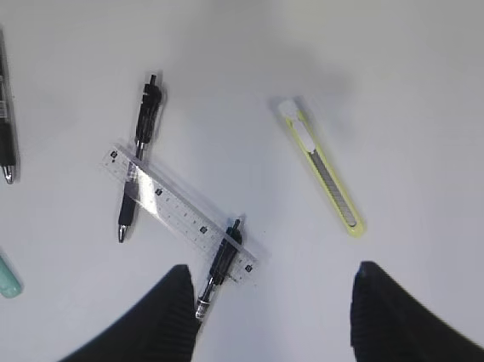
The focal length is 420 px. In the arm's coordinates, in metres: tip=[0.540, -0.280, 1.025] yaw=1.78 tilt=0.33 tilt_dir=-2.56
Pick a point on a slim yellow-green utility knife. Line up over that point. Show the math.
Slim yellow-green utility knife: pixel (293, 116)
Going straight down, the gripper lands at: (298, 184)
Offset right in the picture ~ -0.003 m
Offset up in the picture ~ 0.056 m
Picture right, in the arm's axes = (cos(yaw), sin(yaw)) = (cos(1.78), sin(1.78)) = (-0.208, 0.978)
Picture up, in the arm's axes = (-sin(yaw), cos(yaw)) = (-0.978, -0.208)
Move = offset right * picture right + offset up * picture up = -0.003 * (-0.208, 0.978) + 0.056 * (-0.978, -0.208) = (-0.054, -0.015) m
Goal = tip + move = (0.540, -0.280) + (-0.054, -0.015) = (0.486, -0.295) m
Length of the move = sqrt((-0.054)**2 + (-0.015)**2) = 0.056 m
Lined up already (within 0.02 m)? 0.056 >= 0.02, so no
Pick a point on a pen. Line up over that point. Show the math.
Pen: pixel (151, 97)
Going straight down, the gripper lands at: (298, 184)
Offset right in the picture ~ -0.123 m
Offset up in the picture ~ 0.073 m
Picture right, in the arm's axes = (cos(yaw), sin(yaw)) = (cos(1.78), sin(1.78)) = (-0.208, 0.978)
Picture up, in the arm's axes = (-sin(yaw), cos(yaw)) = (-0.978, -0.208)
Move = offset right * picture right + offset up * picture up = -0.123 * (-0.208, 0.978) + 0.073 * (-0.978, -0.208) = (-0.046, -0.135) m
Goal = tip + move = (0.540, -0.280) + (-0.046, -0.135) = (0.494, -0.415) m
Length of the move = sqrt((-0.046)**2 + (-0.135)**2) = 0.143 m
Lined up already (within 0.02 m)? 0.143 >= 0.02, so no
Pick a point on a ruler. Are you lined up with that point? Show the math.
Ruler: pixel (159, 197)
Going straight down, the gripper lands at: (298, 184)
Offset right in the picture ~ -0.117 m
Offset up in the picture ~ -0.011 m
Picture right, in the arm's axes = (cos(yaw), sin(yaw)) = (cos(1.78), sin(1.78)) = (-0.208, 0.978)
Picture up, in the arm's axes = (-sin(yaw), cos(yaw)) = (-0.978, -0.208)
Move = offset right * picture right + offset up * picture up = -0.117 * (-0.208, 0.978) + (-0.011) * (-0.978, -0.208) = (0.035, -0.112) m
Goal = tip + move = (0.540, -0.280) + (0.035, -0.112) = (0.575, -0.392) m
Length of the move = sqrt(0.035**2 + (-0.112)**2) = 0.117 m
Lined up (within 0.02 m)? 0.117 >= 0.02, so no
